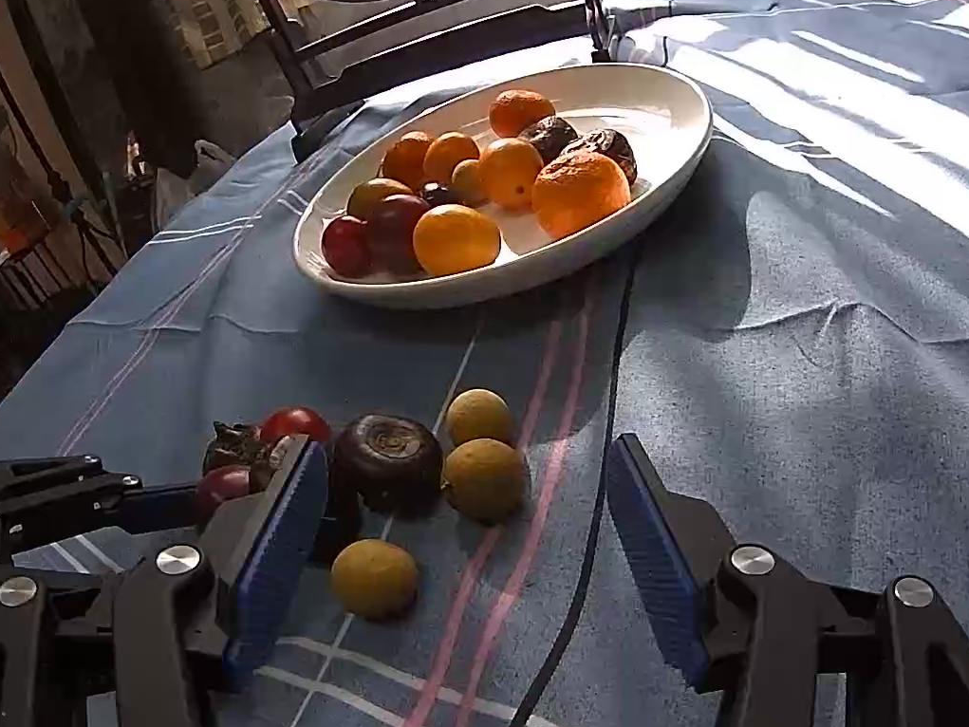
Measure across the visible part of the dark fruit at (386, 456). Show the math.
Physical span ≈ 3.4 cm
Endpoints: (380, 512), (392, 416)
Apparent span = sqrt((392 - 380)^2 + (512 - 416)^2) = 97 px
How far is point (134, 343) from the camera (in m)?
0.407
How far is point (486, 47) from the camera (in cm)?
56.5
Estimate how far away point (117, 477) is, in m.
0.195
